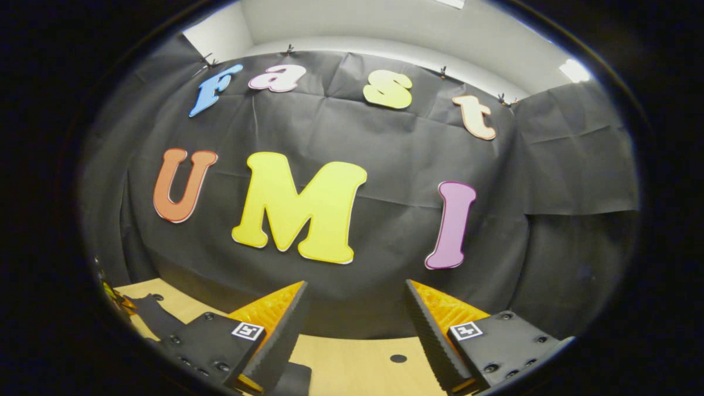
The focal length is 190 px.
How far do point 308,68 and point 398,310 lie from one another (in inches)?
46.56

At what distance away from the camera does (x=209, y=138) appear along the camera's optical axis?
1.773ft

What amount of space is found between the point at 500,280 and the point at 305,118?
1.06 metres

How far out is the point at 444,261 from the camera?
0.53m

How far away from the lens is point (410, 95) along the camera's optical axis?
67.8 cm

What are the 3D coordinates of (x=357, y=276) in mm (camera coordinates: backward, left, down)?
(-504, -16, 257)

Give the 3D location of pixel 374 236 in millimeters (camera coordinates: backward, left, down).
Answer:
(-527, -66, 126)

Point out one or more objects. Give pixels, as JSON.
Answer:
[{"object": "table", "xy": [356, 372]}]

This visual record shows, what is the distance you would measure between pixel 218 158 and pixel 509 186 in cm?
115.4

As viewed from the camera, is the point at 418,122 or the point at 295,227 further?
the point at 418,122

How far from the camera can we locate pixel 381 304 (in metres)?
0.50

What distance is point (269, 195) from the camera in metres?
0.51

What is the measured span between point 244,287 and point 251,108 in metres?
0.73

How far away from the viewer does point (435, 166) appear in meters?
0.60

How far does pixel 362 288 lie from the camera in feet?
1.64

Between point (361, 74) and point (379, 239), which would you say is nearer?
point (379, 239)

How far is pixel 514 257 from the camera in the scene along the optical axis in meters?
0.55
